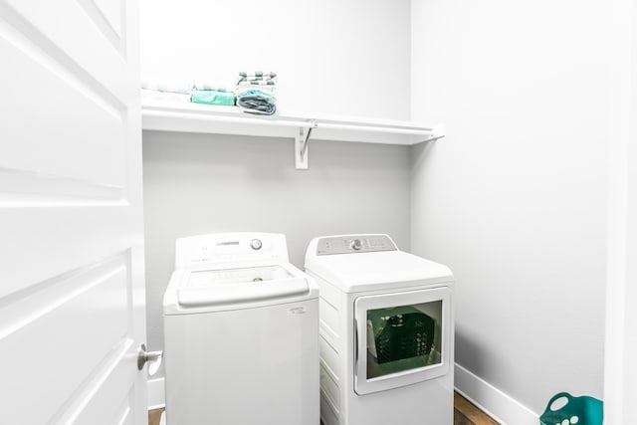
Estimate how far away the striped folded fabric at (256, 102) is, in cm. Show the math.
Opposite edges: (235, 100), (276, 103)
Physical size ≈ 21.6 cm
Size in pixels = √((276 - 235)² + (103 - 100)²) = 41 px
Focal length ≈ 300 px
Distance from the camera = focal length × physical size / size in pixels = 300 × 21.6 / 41 = 158.0 cm
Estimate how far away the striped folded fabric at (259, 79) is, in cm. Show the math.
Opposite edges: (237, 77), (276, 78)
Physical size ≈ 21.5 cm
Size in pixels = √((276 - 237)² + (78 - 77)²) = 39 px
Distance from the camera = focal length × physical size / size in pixels = 300 × 21.5 / 39 = 165.4 cm
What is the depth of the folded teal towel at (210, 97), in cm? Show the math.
Opposite edges: (190, 95), (235, 99)
Physical size ≈ 24.5 cm
Size in pixels = √((235 - 190)² + (99 - 95)²) = 45 px
Distance from the camera = focal length × physical size / size in pixels = 300 × 24.5 / 45 = 163.3 cm
